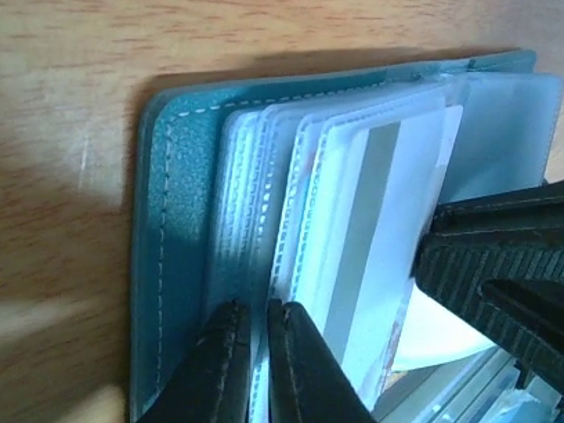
How far is the blue cover at (181, 122) from my fingertips (metres)?
=> Approx. 0.042 meters
